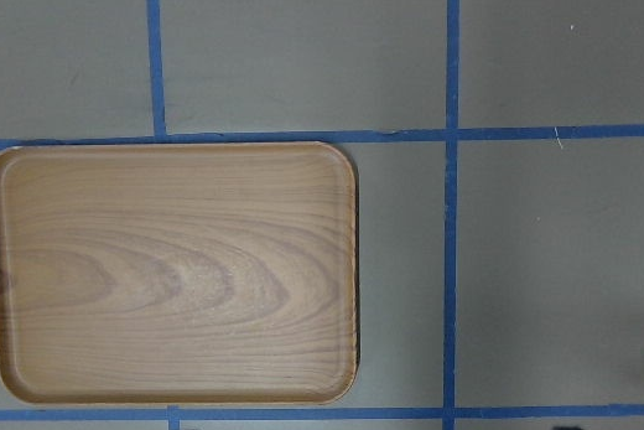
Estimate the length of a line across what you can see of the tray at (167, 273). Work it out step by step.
True size: about 22.5 cm
Edge pixels: (170, 145), (173, 402)
Size in pixels = sqrt((173 - 170)^2 + (402 - 145)^2) = 257 px
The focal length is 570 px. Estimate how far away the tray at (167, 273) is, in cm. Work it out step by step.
Distance from the camera = focal length * true size / size in pixels = 570 * 22.5 / 257 = 49.9 cm
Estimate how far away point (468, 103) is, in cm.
47.4
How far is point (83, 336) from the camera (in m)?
0.503
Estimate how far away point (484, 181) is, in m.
0.481
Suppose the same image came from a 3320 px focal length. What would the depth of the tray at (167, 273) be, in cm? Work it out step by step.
Distance from the camera = focal length * true size / size in pixels = 3320 * 22.5 / 257 = 290.7 cm
